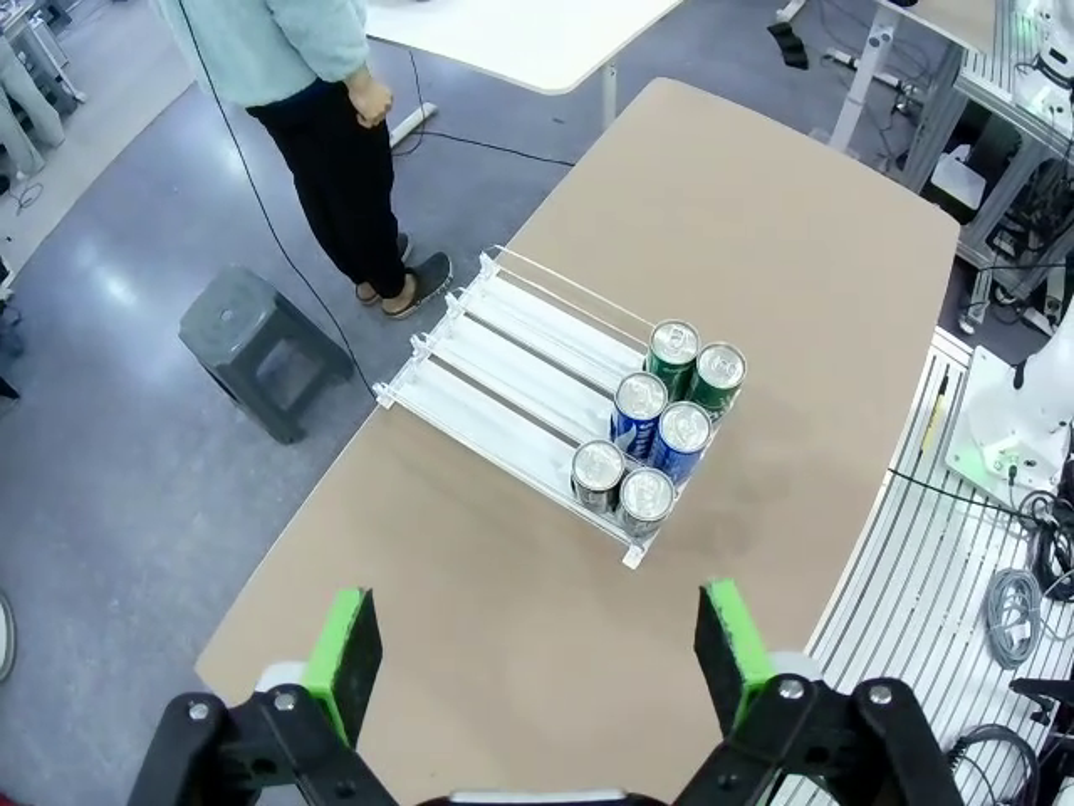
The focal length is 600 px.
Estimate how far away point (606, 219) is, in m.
0.836
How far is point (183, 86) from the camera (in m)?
2.518
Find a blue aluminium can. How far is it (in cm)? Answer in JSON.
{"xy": [643, 393], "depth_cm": 58.0}
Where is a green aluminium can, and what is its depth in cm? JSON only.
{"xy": [673, 343], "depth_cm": 59.8}
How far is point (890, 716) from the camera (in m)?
0.084
